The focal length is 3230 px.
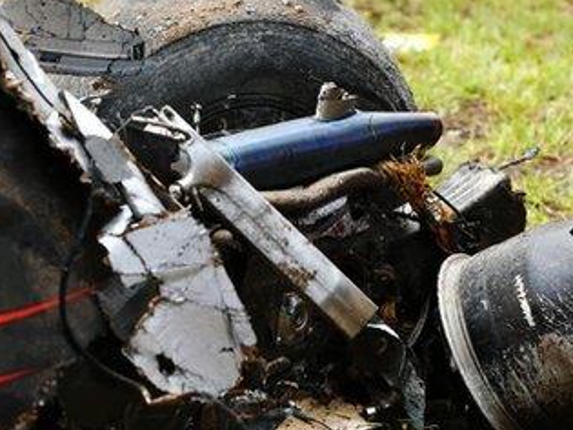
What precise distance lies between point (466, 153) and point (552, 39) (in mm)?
3081

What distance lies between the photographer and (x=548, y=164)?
10218 millimetres

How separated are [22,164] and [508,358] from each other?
151cm

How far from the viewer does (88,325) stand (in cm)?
481

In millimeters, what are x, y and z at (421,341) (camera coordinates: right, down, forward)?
(271, 255, 6507)

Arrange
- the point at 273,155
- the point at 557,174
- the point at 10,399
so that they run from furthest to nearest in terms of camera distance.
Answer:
the point at 557,174 > the point at 273,155 > the point at 10,399

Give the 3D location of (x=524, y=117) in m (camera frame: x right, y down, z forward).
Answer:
(0.81, -0.33, 10.98)

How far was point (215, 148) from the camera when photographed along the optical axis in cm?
589

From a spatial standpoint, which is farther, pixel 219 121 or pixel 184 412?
pixel 219 121

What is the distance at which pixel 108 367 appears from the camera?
15.8 feet

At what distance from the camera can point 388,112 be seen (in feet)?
22.5

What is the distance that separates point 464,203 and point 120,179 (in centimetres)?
190

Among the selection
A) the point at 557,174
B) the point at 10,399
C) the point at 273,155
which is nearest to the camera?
the point at 10,399

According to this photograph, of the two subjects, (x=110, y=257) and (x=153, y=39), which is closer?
(x=110, y=257)

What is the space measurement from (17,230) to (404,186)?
5.90 ft

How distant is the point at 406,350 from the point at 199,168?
35.0 inches

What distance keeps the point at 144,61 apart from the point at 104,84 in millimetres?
95

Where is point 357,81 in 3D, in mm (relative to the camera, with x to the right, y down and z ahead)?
(150, -283, 6835)

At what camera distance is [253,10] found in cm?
674

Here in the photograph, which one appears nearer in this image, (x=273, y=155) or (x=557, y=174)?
(x=273, y=155)

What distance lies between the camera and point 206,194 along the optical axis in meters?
5.45

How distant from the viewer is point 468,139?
10603 millimetres

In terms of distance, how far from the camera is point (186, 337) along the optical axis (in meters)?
4.92
